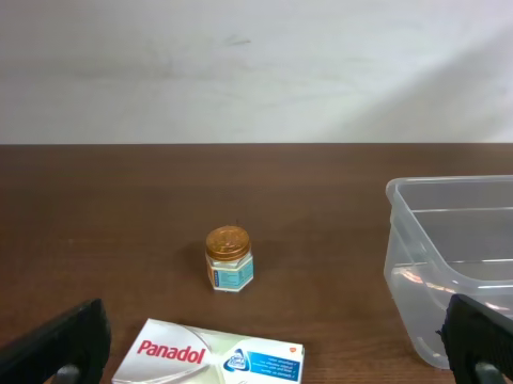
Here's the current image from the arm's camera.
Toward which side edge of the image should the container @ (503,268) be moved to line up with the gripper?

left

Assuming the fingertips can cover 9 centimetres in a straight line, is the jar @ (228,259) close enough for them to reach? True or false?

false

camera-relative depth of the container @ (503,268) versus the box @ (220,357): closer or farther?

farther

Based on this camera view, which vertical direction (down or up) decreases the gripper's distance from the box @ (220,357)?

down

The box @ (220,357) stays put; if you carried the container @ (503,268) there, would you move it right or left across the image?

left

